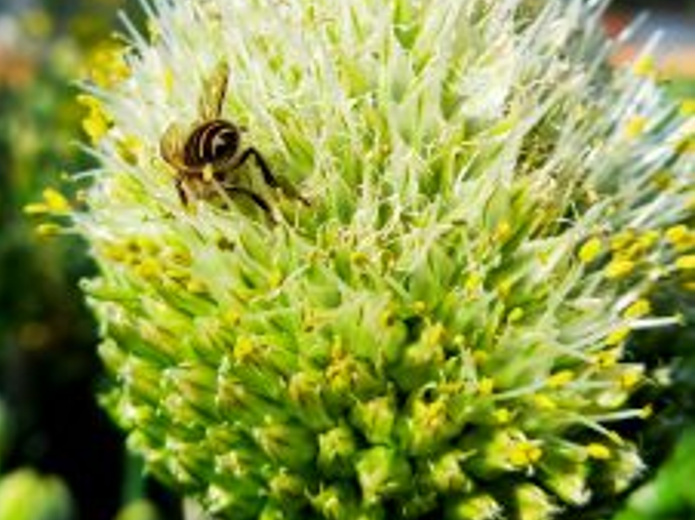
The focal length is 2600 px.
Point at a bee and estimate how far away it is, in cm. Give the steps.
Pixel: (213, 152)
Endpoints: (204, 81), (269, 213)
Size in pixels = sqrt((269 - 204)**2 + (213 - 81)**2) = 147 px
Real size ~ 1.3 cm
Distance = focal length * real size / size in pixels = 2600 * 1.3 / 147 = 23.0 cm
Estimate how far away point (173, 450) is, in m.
0.24
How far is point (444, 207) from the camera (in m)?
0.24
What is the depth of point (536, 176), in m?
0.23
